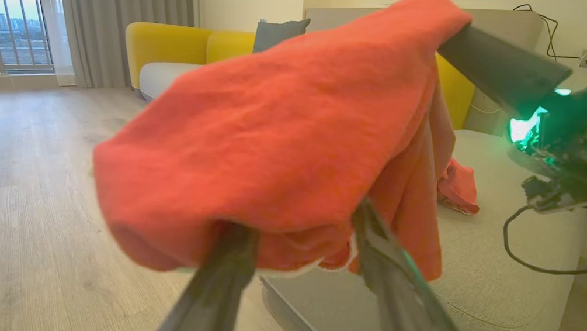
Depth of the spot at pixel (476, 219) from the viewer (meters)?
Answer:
0.47 m
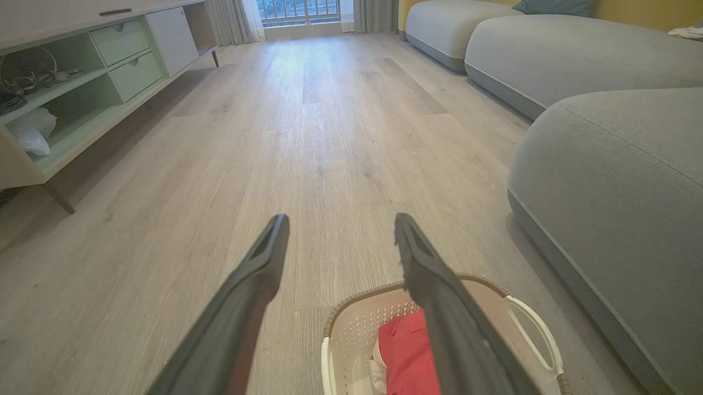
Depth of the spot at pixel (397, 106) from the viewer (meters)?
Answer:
1.41 m
